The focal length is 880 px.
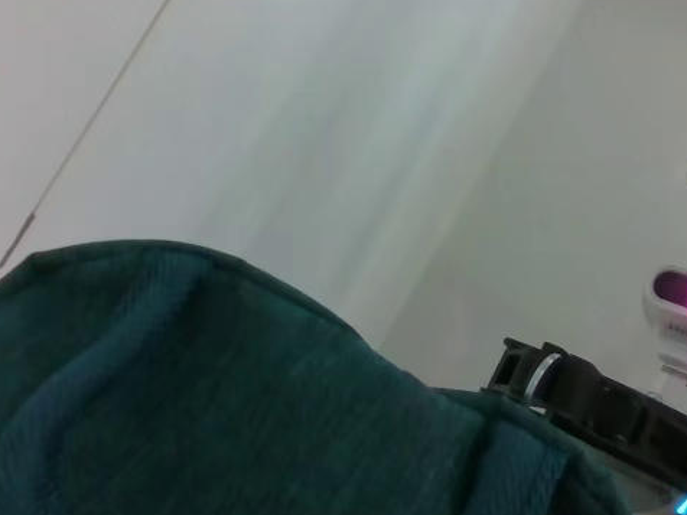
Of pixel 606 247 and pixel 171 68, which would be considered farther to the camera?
pixel 606 247

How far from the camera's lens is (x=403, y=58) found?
1.05m

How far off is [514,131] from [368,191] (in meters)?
0.65

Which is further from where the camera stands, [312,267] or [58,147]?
[312,267]

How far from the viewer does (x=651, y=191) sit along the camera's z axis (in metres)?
1.69

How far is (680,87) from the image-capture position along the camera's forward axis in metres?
1.70

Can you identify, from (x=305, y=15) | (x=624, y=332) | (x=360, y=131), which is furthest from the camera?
(x=624, y=332)

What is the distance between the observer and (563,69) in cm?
173.4

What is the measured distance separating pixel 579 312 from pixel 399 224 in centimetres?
50.2

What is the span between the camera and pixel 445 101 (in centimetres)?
127.6

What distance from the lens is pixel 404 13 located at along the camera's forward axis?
98.9 centimetres

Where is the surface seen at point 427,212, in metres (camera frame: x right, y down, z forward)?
(0.145, -0.077, 1.498)

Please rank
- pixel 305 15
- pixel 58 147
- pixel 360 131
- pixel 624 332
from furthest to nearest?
pixel 624 332
pixel 360 131
pixel 305 15
pixel 58 147

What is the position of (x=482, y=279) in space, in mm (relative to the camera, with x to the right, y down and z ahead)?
(273, 43, 1714)

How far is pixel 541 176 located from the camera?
1.72m

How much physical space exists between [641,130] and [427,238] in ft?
1.63

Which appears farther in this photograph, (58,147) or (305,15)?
(305,15)

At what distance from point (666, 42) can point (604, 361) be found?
639 millimetres

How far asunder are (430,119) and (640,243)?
25.19 inches

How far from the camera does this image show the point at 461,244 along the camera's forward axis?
172.6 cm

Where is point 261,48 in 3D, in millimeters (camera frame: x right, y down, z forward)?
(-71, -182, 761)

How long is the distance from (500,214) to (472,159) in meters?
0.18

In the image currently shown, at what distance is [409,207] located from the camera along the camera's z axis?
1383 mm
